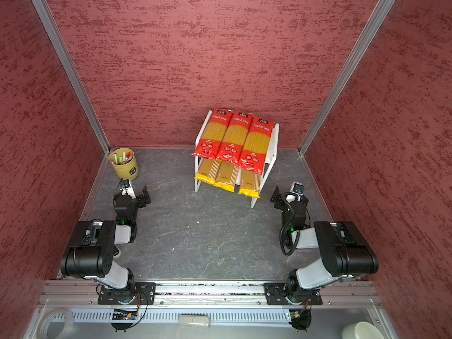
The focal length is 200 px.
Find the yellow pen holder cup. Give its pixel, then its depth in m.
(123, 161), 1.028 m
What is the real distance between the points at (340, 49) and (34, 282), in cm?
146.5
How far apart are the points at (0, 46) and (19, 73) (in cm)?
8.3
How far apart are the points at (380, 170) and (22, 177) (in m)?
1.24
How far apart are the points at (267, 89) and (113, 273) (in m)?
0.95
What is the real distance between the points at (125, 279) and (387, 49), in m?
1.18
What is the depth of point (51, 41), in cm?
78.9
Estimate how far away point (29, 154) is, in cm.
68.8
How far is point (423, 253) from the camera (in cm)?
60.6
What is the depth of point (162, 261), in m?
0.83
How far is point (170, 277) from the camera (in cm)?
79.2
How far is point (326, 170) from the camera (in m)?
1.06
